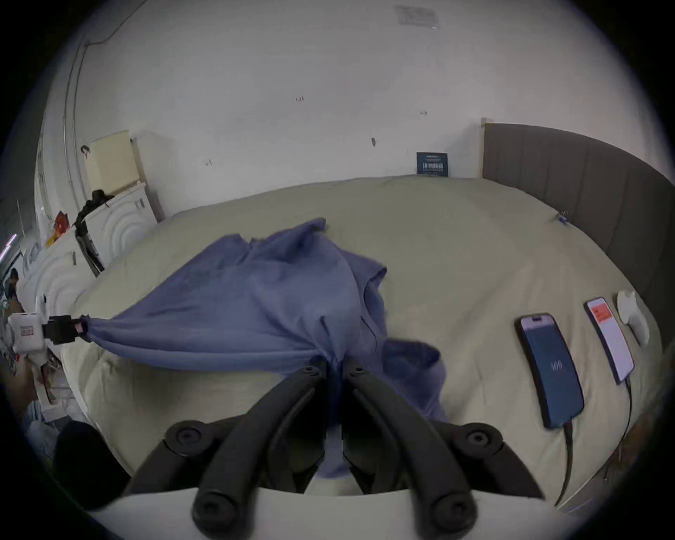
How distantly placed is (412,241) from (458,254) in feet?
0.287

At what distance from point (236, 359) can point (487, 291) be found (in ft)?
1.025

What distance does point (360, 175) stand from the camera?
3.186 feet

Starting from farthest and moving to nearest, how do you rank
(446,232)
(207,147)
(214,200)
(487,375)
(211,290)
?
(214,200) → (207,147) → (446,232) → (211,290) → (487,375)

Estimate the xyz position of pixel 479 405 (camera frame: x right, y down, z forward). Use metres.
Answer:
(0.129, 0.122, 0.123)

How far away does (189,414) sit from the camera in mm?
132

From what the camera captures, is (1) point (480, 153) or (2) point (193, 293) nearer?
(2) point (193, 293)

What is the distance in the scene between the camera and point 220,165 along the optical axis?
0.959m

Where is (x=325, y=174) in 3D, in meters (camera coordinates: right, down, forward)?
(-0.065, -0.508, 0.978)

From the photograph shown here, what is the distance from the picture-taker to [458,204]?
47.2 cm

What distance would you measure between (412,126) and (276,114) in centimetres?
69.5

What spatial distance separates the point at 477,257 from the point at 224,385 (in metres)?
0.395

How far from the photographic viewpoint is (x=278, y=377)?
6.61 inches

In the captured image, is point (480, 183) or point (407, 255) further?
point (480, 183)

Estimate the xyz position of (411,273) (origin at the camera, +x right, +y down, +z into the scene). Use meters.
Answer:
(0.107, 0.005, 0.278)

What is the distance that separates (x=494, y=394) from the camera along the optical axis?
125mm

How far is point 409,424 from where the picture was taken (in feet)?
0.167

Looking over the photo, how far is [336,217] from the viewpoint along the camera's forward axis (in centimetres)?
48.9

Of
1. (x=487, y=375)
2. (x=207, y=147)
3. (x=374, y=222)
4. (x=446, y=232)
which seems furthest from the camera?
(x=207, y=147)

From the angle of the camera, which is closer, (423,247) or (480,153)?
(423,247)

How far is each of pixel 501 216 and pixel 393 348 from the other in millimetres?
470

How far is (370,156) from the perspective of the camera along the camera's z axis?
906 millimetres

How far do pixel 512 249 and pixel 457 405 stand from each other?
309mm
